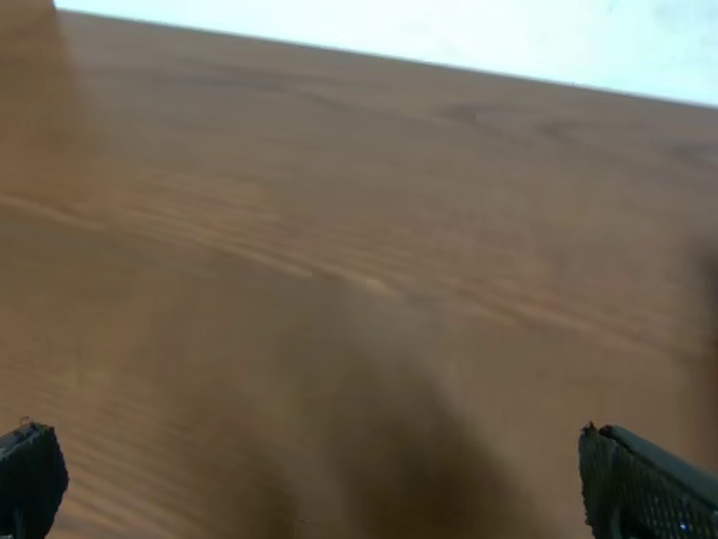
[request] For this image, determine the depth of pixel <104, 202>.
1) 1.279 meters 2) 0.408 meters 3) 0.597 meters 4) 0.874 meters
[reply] 2) 0.408 meters
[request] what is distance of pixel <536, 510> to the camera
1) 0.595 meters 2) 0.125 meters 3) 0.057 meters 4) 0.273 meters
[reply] 4) 0.273 meters
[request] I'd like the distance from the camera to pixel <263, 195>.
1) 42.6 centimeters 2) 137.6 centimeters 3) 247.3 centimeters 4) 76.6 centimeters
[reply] 1) 42.6 centimeters
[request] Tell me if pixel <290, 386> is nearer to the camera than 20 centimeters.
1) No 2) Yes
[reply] 1) No
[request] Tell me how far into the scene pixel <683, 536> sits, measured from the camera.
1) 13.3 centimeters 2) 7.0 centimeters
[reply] 2) 7.0 centimeters
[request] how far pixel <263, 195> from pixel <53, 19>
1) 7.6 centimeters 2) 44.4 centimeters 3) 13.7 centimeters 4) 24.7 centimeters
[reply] 2) 44.4 centimeters
